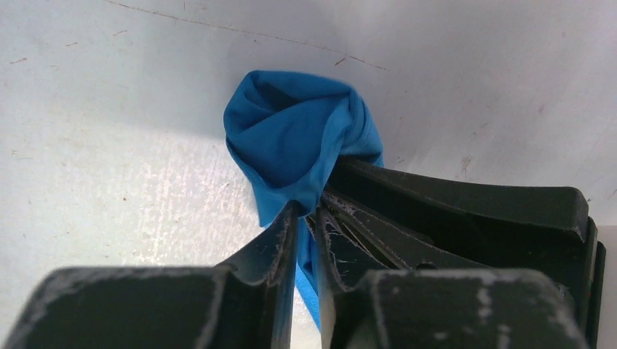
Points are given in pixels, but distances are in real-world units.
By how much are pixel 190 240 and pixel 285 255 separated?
0.109 metres

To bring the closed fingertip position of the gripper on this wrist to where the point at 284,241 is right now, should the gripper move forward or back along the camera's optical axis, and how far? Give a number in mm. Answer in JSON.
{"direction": "back", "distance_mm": 51}

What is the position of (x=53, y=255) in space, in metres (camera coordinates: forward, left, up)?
(0.152, 0.126, -0.039)

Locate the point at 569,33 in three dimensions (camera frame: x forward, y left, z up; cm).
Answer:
(20.6, -17.2, 9.4)

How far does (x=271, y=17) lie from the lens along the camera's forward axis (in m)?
0.133

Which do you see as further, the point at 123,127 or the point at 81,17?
the point at 123,127

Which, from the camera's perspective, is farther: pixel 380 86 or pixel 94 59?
pixel 380 86

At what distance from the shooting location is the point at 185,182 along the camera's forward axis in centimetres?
15.8

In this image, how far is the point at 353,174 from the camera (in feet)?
0.506

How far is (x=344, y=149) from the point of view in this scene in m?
0.154

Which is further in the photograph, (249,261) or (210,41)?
(210,41)

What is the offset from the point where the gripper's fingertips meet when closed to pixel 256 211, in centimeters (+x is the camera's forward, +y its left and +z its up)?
(3.5, 3.0, -0.3)

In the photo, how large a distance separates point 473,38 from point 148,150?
18.5 centimetres

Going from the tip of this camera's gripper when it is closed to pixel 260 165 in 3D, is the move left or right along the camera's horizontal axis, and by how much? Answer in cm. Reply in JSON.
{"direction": "left", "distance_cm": 2.2}

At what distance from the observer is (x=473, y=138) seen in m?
0.224

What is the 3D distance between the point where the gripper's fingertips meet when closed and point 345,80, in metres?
0.071

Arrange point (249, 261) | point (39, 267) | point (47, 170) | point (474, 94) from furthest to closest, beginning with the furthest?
1. point (474, 94)
2. point (39, 267)
3. point (47, 170)
4. point (249, 261)

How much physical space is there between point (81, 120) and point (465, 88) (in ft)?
0.677

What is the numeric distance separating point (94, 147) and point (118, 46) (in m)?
0.045

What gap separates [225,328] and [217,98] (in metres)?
0.122

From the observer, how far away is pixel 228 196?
0.566ft

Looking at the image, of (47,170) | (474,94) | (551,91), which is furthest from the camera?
(551,91)

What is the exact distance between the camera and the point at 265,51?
5.52 inches

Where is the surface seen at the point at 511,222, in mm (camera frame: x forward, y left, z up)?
(122, -80, -18)

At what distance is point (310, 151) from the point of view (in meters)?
0.142

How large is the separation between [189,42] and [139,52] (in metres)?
0.020

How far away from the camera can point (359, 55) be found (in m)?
0.158
